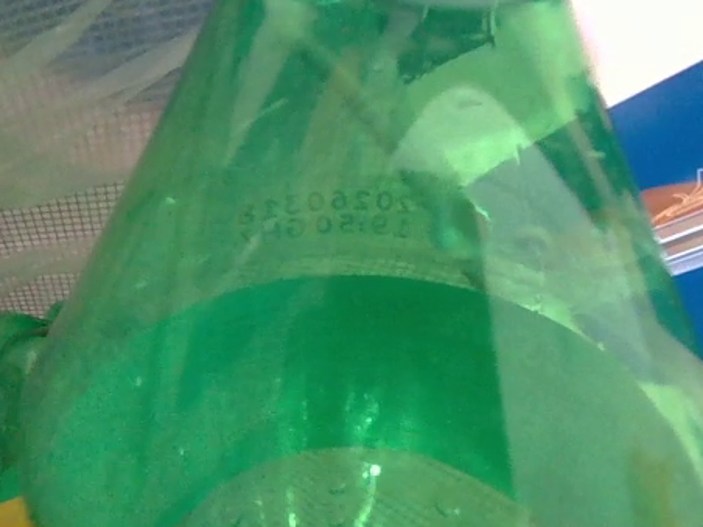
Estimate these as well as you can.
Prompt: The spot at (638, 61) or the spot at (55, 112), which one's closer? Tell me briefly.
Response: The spot at (55, 112).

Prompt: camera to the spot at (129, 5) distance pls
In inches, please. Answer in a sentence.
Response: I'd say 5.4 in.

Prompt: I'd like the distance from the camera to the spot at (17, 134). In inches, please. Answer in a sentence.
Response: It's about 6.5 in away.

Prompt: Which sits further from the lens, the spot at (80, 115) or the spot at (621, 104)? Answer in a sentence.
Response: That's the spot at (621, 104).

